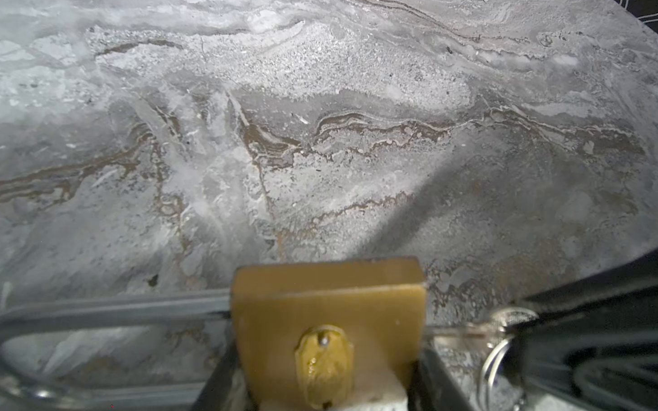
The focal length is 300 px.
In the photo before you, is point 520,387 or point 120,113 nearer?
point 520,387

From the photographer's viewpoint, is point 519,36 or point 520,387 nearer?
point 520,387

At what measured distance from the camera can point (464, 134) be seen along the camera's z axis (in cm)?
19.1

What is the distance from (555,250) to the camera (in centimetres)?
17.4

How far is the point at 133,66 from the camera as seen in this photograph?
0.488 feet

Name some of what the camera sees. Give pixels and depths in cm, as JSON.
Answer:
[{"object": "brass padlock", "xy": [329, 320], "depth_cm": 7.2}]

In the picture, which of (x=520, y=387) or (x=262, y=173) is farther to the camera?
(x=262, y=173)

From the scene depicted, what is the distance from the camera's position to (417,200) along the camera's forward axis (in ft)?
0.533

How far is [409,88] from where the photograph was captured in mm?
194

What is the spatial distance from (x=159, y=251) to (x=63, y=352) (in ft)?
0.125

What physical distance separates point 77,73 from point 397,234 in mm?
168

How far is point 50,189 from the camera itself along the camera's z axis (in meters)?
0.121

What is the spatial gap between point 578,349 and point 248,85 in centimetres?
16.6

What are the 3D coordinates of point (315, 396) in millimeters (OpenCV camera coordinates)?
(-3, 43, 79)

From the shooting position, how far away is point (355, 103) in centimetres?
17.7

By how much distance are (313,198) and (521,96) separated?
18.9 cm

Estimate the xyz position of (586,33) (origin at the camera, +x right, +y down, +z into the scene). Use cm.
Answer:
(27.0, -16.8, 29.4)

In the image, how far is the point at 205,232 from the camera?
129 mm
